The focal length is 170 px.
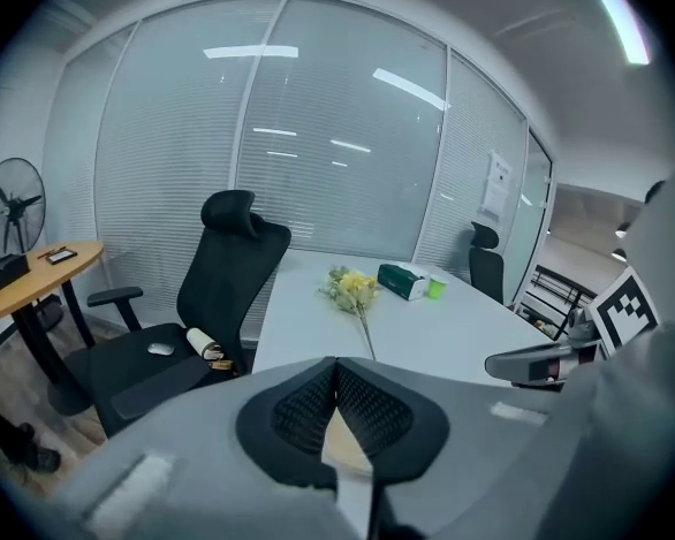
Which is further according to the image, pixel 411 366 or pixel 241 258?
pixel 241 258

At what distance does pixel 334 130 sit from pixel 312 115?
0.425ft

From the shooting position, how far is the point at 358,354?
1.002ft

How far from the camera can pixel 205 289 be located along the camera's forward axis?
594 millimetres

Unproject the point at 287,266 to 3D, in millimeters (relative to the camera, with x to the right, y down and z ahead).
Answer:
(-192, -14, 653)

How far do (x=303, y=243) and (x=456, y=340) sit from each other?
0.777 metres

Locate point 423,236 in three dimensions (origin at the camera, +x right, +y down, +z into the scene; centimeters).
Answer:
(54.2, -21.2, 103.5)

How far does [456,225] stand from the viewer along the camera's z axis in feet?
3.525

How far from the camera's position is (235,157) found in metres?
0.666

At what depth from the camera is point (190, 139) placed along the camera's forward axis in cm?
57.7

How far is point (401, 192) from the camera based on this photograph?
0.910m

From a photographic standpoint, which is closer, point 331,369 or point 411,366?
point 331,369

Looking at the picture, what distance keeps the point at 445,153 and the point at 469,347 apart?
1.097m

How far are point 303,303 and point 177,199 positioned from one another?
0.887 meters

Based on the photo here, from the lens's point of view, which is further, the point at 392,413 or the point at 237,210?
the point at 237,210

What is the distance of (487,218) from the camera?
112.3 centimetres

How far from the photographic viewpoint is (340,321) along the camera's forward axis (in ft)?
1.279

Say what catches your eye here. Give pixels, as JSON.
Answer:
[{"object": "dish", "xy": [347, 446]}]
